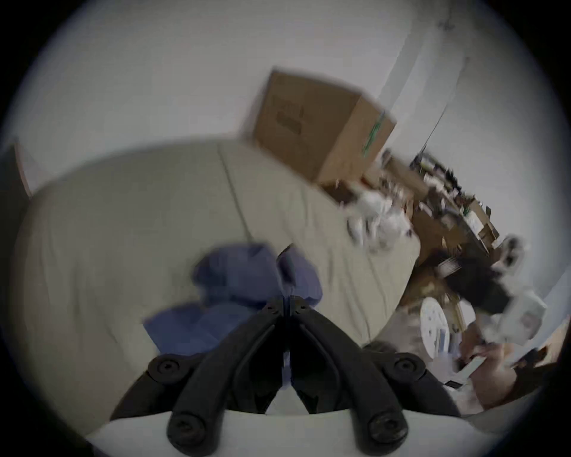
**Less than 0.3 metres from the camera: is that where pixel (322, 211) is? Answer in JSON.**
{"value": false}

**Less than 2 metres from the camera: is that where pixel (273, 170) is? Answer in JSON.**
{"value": true}

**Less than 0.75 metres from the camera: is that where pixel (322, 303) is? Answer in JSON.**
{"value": true}

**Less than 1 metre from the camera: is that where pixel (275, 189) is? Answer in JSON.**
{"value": true}

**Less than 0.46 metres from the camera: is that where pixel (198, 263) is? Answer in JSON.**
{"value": true}

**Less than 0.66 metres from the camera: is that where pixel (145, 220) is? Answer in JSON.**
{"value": true}

